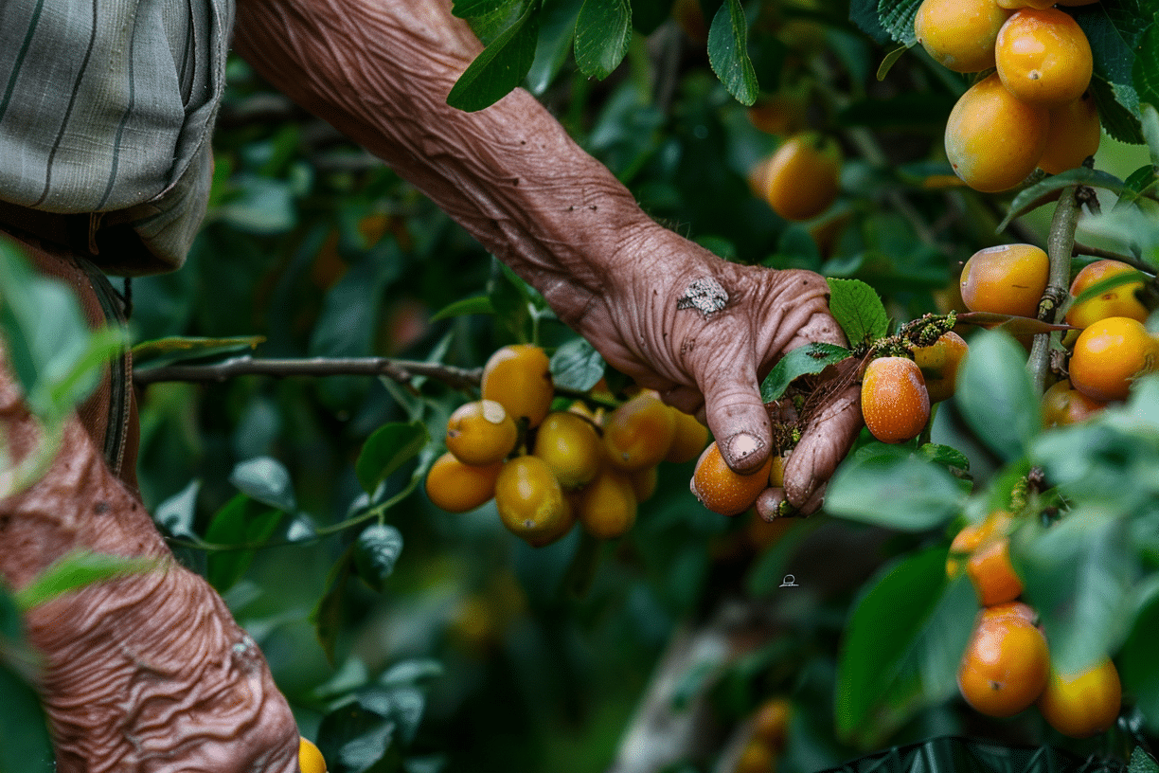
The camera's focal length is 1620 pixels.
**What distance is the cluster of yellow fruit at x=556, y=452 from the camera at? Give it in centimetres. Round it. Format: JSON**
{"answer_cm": 79}

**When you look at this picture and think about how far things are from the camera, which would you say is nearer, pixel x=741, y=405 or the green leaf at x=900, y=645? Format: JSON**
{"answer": "green leaf at x=900, y=645"}

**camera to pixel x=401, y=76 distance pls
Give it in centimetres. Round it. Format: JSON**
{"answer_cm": 80}

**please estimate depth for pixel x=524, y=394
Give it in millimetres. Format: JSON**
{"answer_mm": 796}

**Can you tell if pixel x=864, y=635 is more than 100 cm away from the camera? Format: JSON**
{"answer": false}

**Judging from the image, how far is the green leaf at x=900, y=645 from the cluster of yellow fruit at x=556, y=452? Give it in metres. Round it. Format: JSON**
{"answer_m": 0.34}

